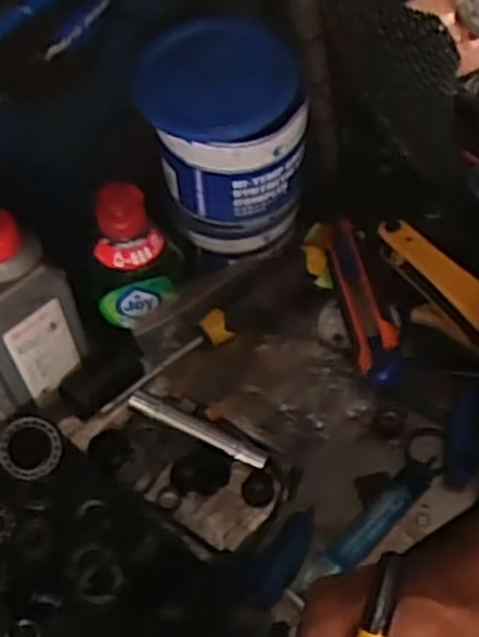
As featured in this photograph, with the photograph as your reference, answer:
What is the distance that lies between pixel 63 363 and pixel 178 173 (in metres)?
0.15

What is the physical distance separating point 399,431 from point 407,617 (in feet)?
0.82

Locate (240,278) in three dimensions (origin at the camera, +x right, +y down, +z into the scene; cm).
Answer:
(0.2, -2.9, 61.5)

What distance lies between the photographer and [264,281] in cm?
61.8

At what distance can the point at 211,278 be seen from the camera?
0.61 meters

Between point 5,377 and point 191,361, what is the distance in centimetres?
13.5

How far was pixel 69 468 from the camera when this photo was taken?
1.861 feet

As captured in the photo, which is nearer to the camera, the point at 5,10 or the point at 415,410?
the point at 5,10

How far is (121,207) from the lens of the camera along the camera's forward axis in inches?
19.88

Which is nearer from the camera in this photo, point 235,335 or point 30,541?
point 30,541

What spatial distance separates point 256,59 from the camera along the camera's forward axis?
530 millimetres

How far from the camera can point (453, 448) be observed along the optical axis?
0.56 meters

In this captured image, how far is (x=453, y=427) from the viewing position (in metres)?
0.57

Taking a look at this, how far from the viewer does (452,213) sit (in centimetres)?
62.0

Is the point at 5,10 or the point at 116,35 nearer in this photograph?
the point at 5,10

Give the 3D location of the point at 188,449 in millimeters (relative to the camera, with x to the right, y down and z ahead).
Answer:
(-35, 93, 571)

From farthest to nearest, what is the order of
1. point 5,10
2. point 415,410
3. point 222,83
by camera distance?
point 415,410, point 222,83, point 5,10

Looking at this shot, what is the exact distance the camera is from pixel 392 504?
53.8 cm

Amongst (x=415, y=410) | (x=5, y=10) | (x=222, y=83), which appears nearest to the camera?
(x=5, y=10)

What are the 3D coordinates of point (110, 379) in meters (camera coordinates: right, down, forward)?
(-0.093, 0.045, 0.596)

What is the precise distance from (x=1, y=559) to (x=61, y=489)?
5.9 centimetres

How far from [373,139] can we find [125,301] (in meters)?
0.23

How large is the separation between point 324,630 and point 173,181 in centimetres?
32.7
